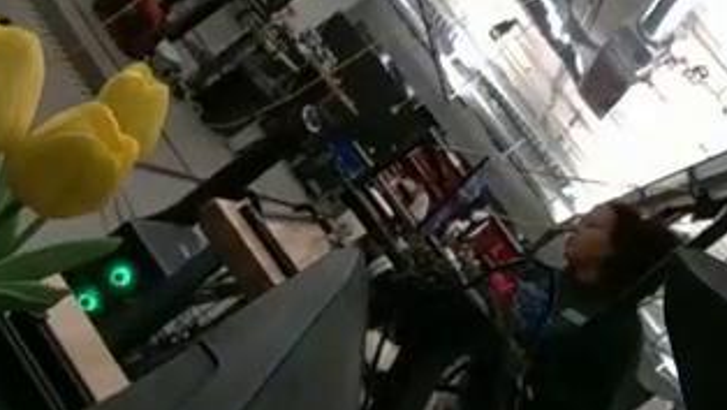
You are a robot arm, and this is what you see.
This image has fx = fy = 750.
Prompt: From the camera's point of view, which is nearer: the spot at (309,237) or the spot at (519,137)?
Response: The spot at (309,237)

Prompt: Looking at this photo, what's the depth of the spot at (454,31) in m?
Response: 5.36 metres

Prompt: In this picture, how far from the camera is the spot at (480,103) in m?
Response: 5.38 metres

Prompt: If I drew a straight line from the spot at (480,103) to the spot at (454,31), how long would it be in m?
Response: 0.55 metres

